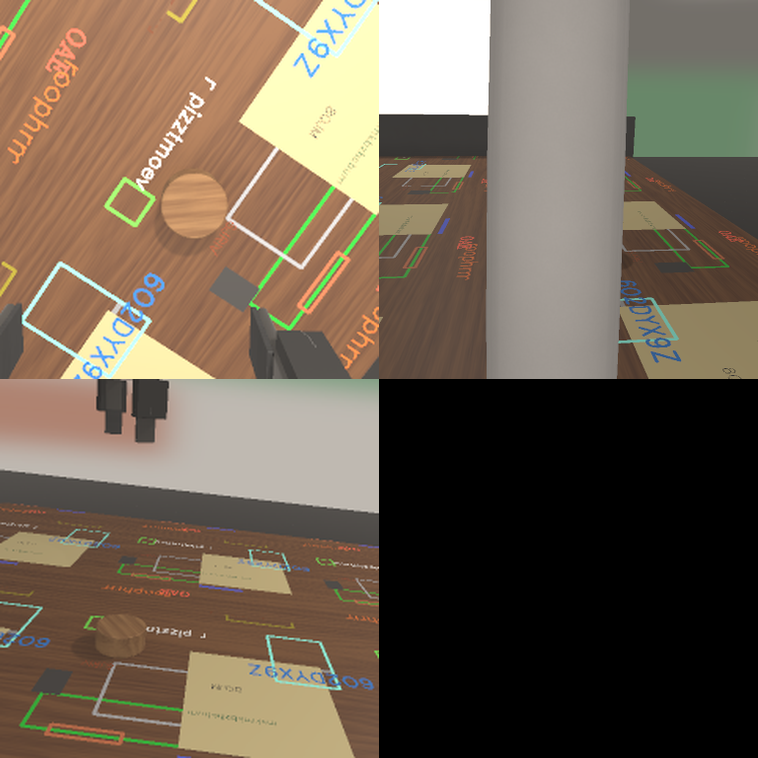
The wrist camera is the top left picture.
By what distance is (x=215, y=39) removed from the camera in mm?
370

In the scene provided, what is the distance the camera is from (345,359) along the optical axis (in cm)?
45.1

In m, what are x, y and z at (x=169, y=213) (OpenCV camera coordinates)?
(-0.019, 0.020, 0.377)

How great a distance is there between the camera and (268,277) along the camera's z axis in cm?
42.6

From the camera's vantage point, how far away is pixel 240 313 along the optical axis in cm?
43.4

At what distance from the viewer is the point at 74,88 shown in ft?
1.220

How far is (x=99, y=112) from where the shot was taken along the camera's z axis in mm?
379

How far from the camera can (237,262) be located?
0.421 metres

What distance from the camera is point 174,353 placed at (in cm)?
43.9

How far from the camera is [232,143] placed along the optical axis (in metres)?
0.393
